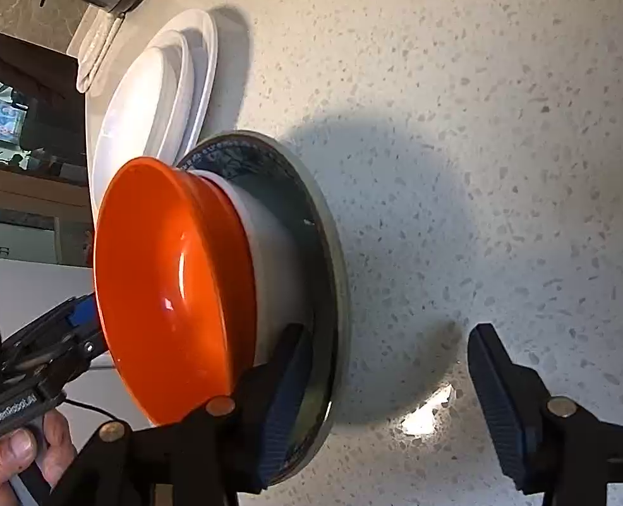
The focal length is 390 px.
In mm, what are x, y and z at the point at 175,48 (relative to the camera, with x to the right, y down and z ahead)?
(-118, -160, 271)

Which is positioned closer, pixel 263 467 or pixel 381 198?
pixel 263 467

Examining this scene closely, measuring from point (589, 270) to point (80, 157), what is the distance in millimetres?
2962

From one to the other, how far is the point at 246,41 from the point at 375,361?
0.228 m

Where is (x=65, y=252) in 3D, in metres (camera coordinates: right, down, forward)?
(-1.790, 0.023, 2.384)

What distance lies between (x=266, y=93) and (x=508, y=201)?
0.524 feet

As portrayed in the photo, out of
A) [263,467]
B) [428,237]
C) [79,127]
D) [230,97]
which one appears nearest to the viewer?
[263,467]

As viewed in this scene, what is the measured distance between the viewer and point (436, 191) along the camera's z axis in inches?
5.83

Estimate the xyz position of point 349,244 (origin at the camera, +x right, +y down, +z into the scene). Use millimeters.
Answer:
(17, -4, 175)

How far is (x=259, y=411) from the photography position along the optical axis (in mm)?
82

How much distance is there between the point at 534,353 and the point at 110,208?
190 millimetres

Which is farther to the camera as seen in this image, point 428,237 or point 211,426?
point 428,237

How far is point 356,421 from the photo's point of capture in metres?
0.167

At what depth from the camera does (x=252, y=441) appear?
75 mm

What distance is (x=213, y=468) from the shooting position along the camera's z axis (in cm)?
6.4

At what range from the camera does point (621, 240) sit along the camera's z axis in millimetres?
100

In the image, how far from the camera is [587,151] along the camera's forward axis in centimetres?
10.9

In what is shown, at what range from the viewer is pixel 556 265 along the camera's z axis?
11.6 cm

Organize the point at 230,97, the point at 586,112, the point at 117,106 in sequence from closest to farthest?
the point at 586,112 → the point at 230,97 → the point at 117,106

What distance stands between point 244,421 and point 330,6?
219 mm

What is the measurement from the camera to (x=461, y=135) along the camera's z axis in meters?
0.142

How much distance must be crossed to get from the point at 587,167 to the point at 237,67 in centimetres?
22.9

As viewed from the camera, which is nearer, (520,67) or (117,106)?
(520,67)
